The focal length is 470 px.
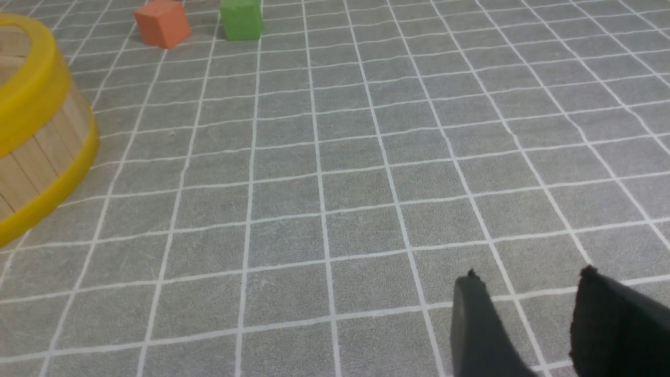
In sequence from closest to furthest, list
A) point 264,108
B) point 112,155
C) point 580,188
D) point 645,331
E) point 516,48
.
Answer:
point 645,331, point 580,188, point 112,155, point 264,108, point 516,48

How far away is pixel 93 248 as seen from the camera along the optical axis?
30.0cm

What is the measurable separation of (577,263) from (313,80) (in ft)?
0.891

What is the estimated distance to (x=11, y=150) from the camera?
11.44 inches

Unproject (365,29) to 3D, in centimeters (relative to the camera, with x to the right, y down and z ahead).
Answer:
(2.2, -17.6, 50.0)

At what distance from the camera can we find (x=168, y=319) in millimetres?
256

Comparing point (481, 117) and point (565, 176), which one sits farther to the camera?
point (481, 117)

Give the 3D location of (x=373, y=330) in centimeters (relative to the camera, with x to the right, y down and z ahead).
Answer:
(1.4, 6.8, 24.1)

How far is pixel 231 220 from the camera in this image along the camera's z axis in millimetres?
309

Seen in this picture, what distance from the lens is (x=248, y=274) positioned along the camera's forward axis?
10.78 inches

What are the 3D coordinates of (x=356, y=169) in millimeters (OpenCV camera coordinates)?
(8, -19, 336)

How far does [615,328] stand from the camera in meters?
0.089

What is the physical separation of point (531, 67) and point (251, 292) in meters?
0.312

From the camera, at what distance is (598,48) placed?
0.435 meters

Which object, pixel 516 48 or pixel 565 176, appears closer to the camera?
pixel 565 176

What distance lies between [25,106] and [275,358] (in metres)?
0.221

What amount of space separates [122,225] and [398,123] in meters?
0.212

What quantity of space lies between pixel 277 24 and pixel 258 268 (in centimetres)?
33.8

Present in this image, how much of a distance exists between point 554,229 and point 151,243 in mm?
246

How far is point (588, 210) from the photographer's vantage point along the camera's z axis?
0.956ft

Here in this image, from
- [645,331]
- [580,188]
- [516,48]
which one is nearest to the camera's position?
[645,331]

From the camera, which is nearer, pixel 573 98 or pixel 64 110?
pixel 64 110

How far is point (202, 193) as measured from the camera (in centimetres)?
32.8
